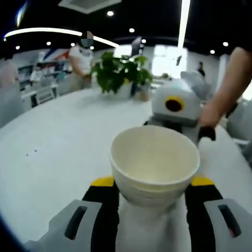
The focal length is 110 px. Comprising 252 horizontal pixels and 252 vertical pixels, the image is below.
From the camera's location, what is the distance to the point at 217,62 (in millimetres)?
3483

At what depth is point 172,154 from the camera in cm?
9.9

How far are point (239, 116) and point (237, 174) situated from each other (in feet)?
3.772

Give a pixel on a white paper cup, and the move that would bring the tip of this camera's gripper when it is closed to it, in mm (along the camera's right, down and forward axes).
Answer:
(153, 157), offset (4, -22, -15)

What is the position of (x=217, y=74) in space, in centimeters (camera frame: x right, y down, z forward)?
(436.3, -269.2, 376.4)

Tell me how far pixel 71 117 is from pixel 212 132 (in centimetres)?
48.6

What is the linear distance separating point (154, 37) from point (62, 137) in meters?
5.310

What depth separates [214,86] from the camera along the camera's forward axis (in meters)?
4.050

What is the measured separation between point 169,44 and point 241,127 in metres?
5.485

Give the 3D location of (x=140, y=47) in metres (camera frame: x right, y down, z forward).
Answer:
(0.182, -1.412, 1.662)

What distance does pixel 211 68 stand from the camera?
3778 mm

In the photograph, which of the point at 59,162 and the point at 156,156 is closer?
the point at 156,156

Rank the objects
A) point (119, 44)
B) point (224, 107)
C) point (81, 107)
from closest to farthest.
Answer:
point (224, 107) < point (81, 107) < point (119, 44)

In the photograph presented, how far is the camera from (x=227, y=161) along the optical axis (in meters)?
0.187

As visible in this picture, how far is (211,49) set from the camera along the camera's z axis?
3148 mm

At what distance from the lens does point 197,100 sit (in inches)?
4.94

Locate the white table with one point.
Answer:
(48,147)

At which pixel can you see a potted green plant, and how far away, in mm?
(122,70), 538 mm

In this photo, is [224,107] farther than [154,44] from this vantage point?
No

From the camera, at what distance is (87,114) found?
0.469 meters
